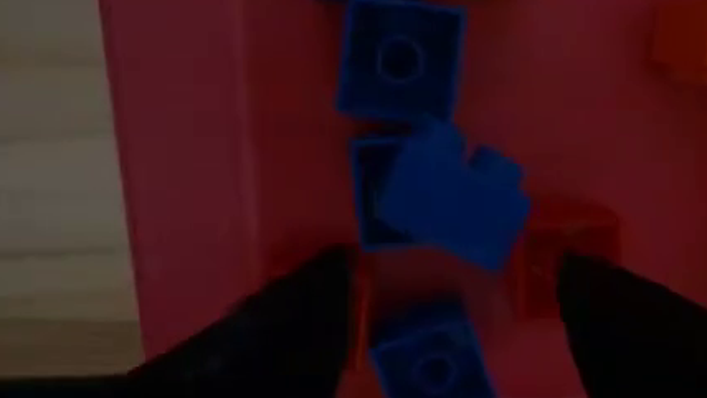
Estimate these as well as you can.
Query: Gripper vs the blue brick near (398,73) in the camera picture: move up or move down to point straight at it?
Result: Up
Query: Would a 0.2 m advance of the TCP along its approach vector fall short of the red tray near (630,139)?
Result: Nope
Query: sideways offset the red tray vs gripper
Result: Right: 0.062 m
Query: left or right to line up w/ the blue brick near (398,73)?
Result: Left
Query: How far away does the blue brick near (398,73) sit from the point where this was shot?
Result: 0.150 m
